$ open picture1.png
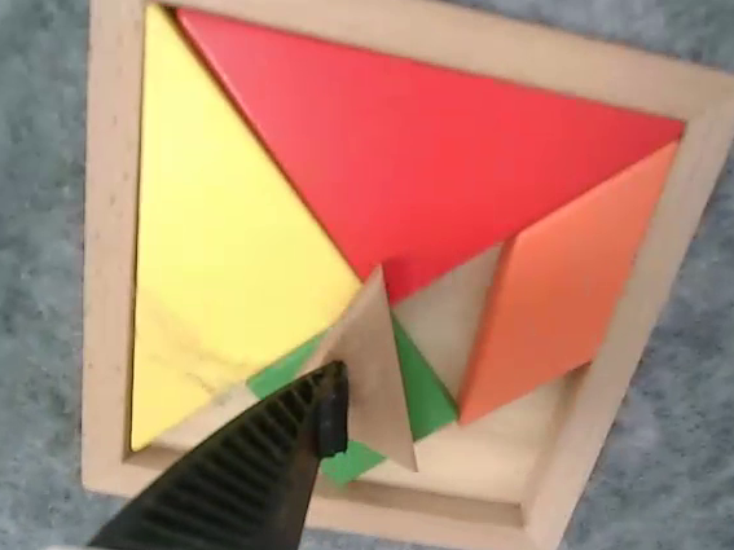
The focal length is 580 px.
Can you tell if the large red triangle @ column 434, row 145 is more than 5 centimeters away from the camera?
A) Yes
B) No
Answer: A) Yes
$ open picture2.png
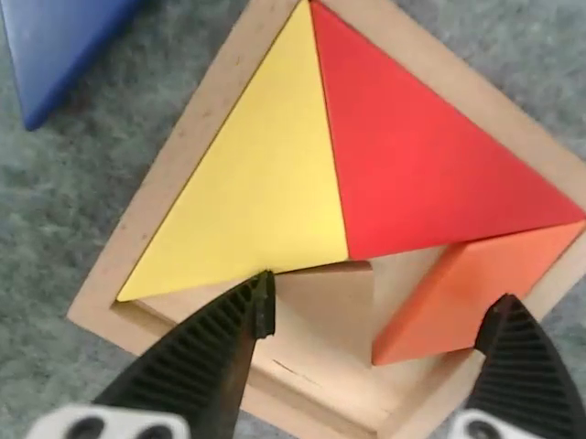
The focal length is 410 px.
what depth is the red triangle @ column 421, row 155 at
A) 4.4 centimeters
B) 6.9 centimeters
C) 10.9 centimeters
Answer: C) 10.9 centimeters
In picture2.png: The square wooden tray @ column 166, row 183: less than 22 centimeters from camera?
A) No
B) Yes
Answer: B) Yes
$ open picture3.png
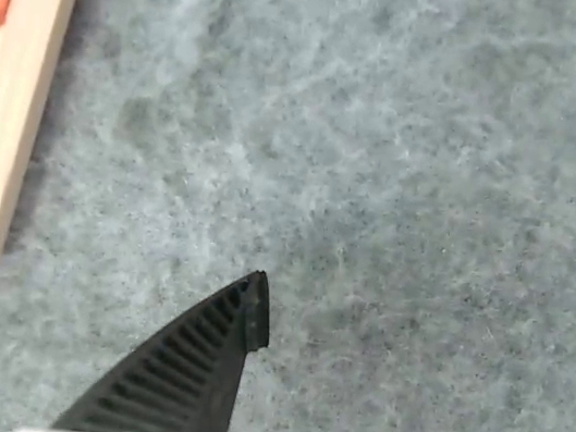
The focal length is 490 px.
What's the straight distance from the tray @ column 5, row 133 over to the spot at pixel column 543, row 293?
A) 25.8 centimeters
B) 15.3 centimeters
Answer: B) 15.3 centimeters
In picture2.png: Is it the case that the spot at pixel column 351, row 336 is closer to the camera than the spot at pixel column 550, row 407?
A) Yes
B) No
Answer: B) No
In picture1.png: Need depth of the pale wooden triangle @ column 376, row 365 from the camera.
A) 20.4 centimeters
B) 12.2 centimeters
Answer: B) 12.2 centimeters
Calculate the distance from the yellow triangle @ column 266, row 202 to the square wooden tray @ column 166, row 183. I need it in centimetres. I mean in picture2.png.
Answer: 2.7 centimeters
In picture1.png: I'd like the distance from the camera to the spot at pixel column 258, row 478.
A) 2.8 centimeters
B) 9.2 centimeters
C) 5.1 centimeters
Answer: B) 9.2 centimeters
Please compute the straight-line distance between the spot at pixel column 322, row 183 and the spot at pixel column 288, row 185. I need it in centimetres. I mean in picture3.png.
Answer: 1.0 centimeters
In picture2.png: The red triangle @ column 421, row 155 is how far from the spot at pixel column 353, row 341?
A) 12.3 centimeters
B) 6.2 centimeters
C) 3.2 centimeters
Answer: B) 6.2 centimeters
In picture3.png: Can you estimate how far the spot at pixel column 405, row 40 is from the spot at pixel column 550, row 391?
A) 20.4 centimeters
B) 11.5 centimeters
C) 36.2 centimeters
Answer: B) 11.5 centimeters
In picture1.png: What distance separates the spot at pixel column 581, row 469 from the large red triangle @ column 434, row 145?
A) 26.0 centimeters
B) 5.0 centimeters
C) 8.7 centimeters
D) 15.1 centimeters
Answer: C) 8.7 centimeters
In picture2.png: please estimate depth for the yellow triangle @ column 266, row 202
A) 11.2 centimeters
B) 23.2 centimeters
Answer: A) 11.2 centimeters
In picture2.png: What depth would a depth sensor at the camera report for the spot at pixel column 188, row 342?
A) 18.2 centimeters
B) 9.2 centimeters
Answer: B) 9.2 centimeters
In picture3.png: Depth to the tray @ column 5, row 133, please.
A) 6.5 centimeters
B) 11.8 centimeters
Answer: B) 11.8 centimeters
